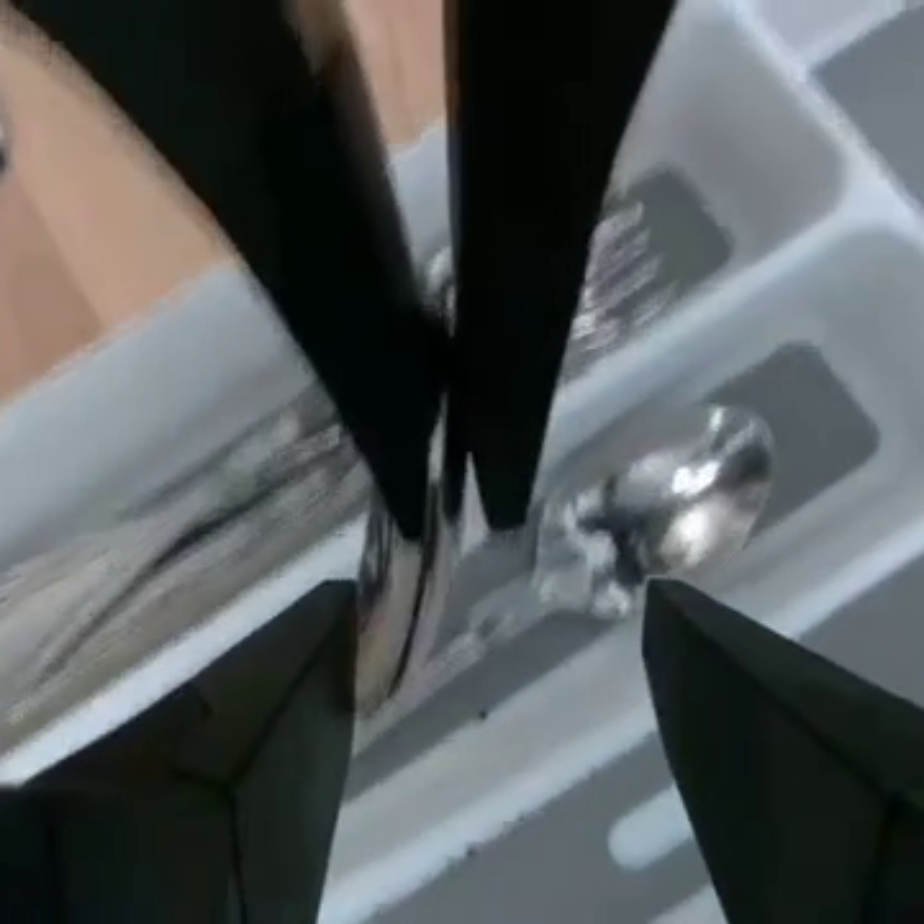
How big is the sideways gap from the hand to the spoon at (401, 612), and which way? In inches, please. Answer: left by 0.5in
